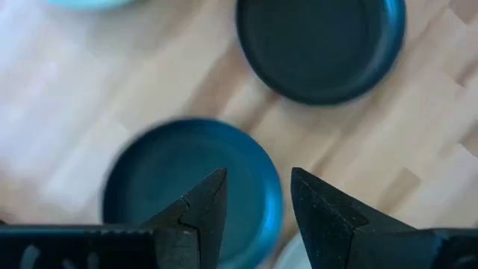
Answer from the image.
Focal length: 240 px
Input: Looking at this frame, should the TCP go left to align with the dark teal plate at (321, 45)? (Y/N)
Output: N
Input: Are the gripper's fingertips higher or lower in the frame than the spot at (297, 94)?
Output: In the frame, the gripper's fingertips appear lower than the spot at (297, 94).
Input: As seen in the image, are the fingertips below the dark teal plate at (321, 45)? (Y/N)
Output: Y.
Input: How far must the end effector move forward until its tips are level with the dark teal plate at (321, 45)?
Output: The dark teal plate at (321, 45): 0.216 m.
